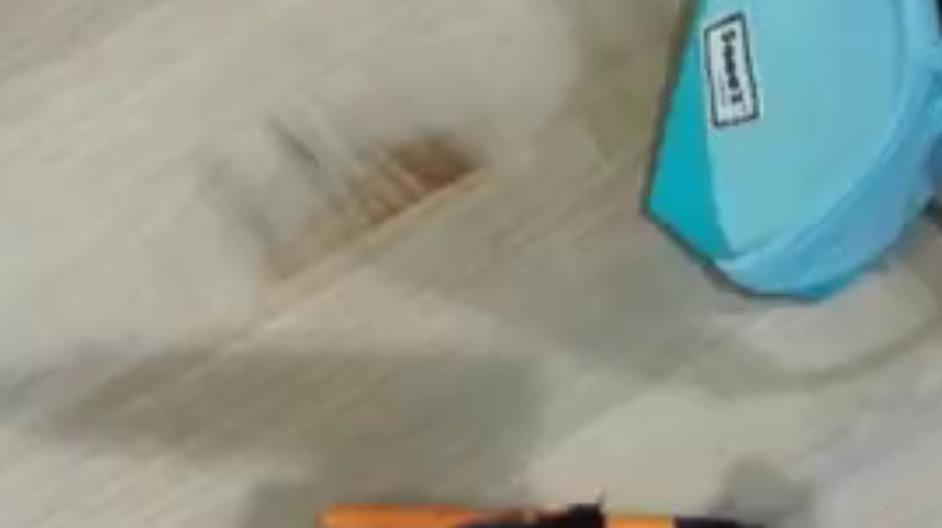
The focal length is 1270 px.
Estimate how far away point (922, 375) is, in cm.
45.7
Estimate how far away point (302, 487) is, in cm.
40.1
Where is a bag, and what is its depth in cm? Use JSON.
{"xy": [838, 103], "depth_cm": 37.2}
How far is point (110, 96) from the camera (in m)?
0.387
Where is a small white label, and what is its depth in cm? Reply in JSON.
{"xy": [730, 61], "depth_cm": 40.0}
